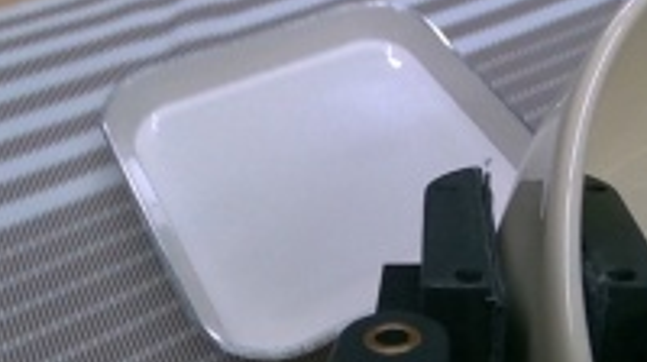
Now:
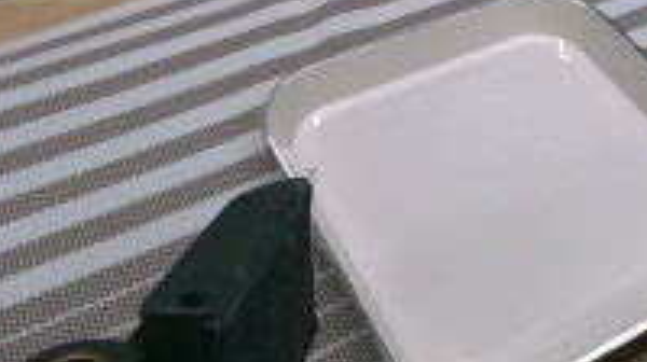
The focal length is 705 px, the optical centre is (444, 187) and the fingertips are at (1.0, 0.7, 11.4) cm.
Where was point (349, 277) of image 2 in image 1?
[169, 256]
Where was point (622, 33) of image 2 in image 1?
[445, 41]
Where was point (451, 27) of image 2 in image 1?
[289, 35]
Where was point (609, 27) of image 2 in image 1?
[433, 35]
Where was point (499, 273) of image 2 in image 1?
[311, 246]
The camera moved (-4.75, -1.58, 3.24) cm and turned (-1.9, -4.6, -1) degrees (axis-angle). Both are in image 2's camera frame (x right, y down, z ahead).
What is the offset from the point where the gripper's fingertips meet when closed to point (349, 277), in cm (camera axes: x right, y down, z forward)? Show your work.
Same point in image 1: (169, 256)
Lens distortion: small
Without the rotation = (169, 256) rotated by (1.9, 4.6, 1) degrees = (232, 227)
Parallax in x = 232 − 349 = -117 px
Pixels from centre = 232 − 444 = -212 px
Depth = (focal length × move right − pixels from centre × move ahead) ÷ parallax = (705 × (-4.75) − (-212) × 3.24) ÷ (-117) = (-3348.75 − (-686.88)) ÷ (-117) = -2661.87 ÷ (-117) = 22.8 cm
Right of the camera = (x − centre x) × depth ÷ focal length = (349 − 444) × 22.8 ÷ 705 = -3.1 cm
Down from the camera = (y − centre y) × depth ÷ focal length = (277 − 187) × 22.8 ÷ 705 = 2.9 cm
Offset = (right, down, depth) − fingertips = (-3.1, 2.9, 22.8) − (1.0, 0.7, 11.4) = (-4.1, 2.2, 11.4) cm
Between the fingers? no
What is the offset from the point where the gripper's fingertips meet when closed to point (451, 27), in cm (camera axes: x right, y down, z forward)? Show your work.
Same point in image 1: (289, 35)
Lens distortion: small
Without the rotation = (289, 35) rotated by (1.9, 4.6, 1) degrees = (349, 10)
Parallax in x = 349 − 451 = -102 px
Pixels from centre = 349 − 444 = -95 px
Depth = (focal length × move right − pixels from centre × move ahead) ÷ parallax = (705 × (-4.75) − (-95) × 3.24) ÷ (-102) = (-3348.75 − (-307.8)) ÷ (-102) = -3040.95 ÷ (-102) = 29.8 cm
Right of the camera = (x − centre x) × depth ÷ focal length = (451 − 444) × 29.8 ÷ 705 = 0.3 cm
Down from the camera = (y − centre y) × depth ÷ focal length = (27 − 187) × 29.8 ÷ 705 = -6.8 cm
Offset = (right, down, depth) − fingertips = (0.3, -6.8, 29.8) − (1.0, 0.7, 11.4) = (-0.7, -7.5, 18.4) cm
Between the fingers? no
